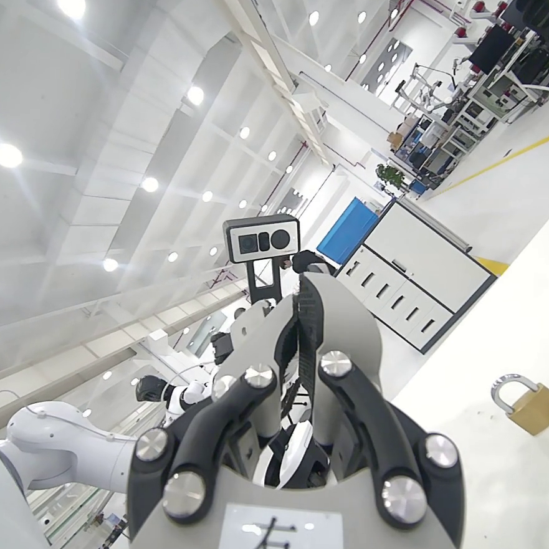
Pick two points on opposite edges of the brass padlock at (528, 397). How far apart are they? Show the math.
Real size ~ 4.3 cm
Endpoints: (511, 420), (539, 383)
Size in the image = sqrt((539 - 511)**2 + (420 - 383)**2) = 46 px
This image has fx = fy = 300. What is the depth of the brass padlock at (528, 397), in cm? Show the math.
Depth = focal length * real size / size in the image = 300 * 4.3 / 46 = 28.0 cm
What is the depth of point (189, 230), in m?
5.31
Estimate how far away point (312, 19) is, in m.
4.32
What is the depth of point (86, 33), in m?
2.34
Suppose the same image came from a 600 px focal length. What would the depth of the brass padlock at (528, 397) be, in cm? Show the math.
Depth = focal length * real size / size in the image = 600 * 4.3 / 46 = 56.1 cm
